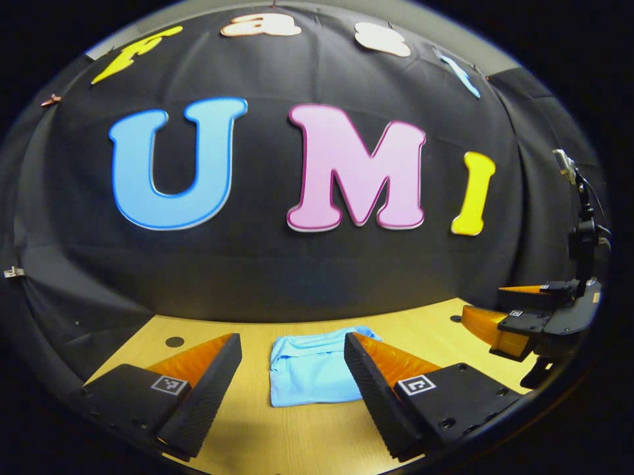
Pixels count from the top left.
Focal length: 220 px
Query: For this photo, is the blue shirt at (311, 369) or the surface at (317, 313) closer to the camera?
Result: the blue shirt at (311, 369)
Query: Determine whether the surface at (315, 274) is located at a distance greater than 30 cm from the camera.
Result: yes
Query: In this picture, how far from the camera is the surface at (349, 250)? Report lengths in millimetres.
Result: around 481 mm
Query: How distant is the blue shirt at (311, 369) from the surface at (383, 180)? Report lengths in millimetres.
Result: around 486 mm
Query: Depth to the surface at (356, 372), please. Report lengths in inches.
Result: around 4.1 in
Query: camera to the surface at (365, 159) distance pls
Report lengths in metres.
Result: around 0.421 m
